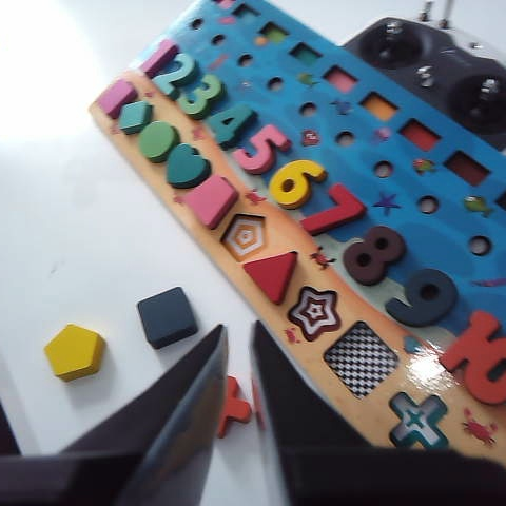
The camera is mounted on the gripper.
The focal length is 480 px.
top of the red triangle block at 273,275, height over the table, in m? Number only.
0.020
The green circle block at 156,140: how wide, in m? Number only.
0.032
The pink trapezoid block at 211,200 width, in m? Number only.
0.033
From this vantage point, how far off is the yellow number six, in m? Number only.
0.331
